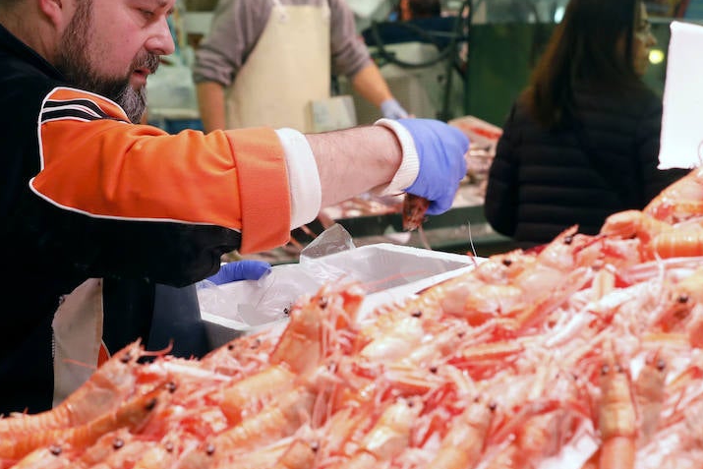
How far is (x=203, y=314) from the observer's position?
246 centimetres

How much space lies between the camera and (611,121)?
14.0 feet

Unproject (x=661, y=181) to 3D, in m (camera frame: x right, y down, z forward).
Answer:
(0.94, -0.16, 4.26)

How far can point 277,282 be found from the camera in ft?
8.33

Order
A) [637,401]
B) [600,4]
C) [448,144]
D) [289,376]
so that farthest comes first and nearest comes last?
[600,4], [448,144], [289,376], [637,401]

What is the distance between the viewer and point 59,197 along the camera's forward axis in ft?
6.01

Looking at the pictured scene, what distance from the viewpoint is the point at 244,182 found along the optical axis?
180 cm

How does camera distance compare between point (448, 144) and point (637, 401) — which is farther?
point (448, 144)

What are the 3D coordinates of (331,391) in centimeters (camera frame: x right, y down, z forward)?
(-2, 18, 156)

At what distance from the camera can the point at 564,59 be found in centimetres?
432

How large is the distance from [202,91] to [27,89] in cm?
380

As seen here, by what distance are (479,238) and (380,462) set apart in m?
3.99

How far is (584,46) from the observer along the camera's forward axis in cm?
429

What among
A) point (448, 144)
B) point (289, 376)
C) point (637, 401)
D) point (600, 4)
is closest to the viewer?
point (637, 401)

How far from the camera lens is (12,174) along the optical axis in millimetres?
1917

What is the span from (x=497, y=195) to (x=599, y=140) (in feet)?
1.47

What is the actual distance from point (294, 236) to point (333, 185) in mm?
3080

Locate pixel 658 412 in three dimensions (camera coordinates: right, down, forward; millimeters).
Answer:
(311, 181, 1407)

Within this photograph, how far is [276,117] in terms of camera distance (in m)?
5.96

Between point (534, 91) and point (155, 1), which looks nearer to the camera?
point (155, 1)

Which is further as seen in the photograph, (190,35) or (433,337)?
(190,35)

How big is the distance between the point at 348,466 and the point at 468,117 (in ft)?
17.9

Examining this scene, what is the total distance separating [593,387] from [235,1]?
4.47 meters
